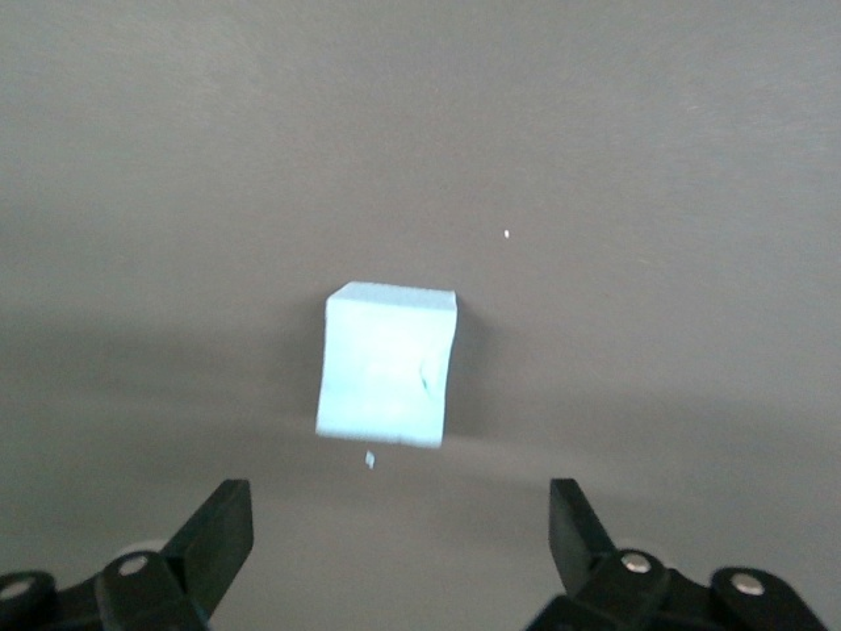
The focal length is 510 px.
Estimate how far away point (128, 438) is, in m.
0.300
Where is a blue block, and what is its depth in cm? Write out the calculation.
Position in the image: (389, 334)
Endpoints: (324, 357), (447, 370)
Apparent size = sqrt((447 - 324)^2 + (370 - 357)^2) = 124 px
Real size: about 5.6 cm
Distance = focal length * real size / apparent size = 510 * 5.6 / 124 = 23.0 cm
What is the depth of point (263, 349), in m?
0.289
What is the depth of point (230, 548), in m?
0.136
